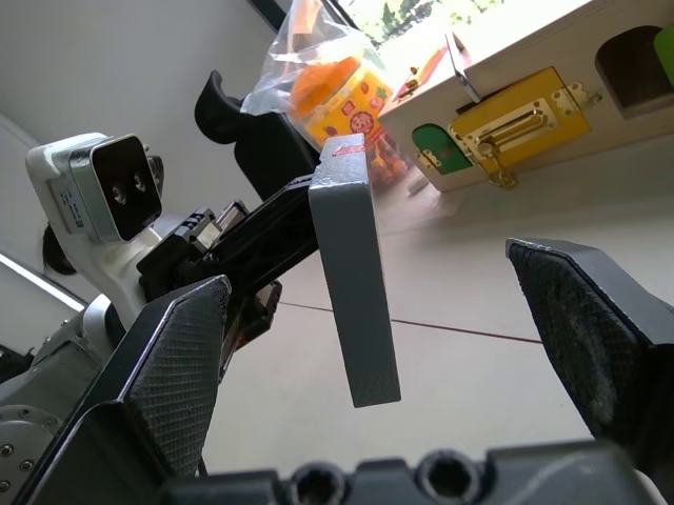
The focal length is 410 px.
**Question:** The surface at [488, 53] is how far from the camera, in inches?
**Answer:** 14.2 inches

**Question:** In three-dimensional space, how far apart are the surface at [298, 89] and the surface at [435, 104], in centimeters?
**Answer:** 29.6 centimeters

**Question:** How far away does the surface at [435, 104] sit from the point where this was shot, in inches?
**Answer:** 16.8 inches

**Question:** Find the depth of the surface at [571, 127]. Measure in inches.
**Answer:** 14.5 inches

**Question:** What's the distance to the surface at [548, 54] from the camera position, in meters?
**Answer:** 0.329 meters

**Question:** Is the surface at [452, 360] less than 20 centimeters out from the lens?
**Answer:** no

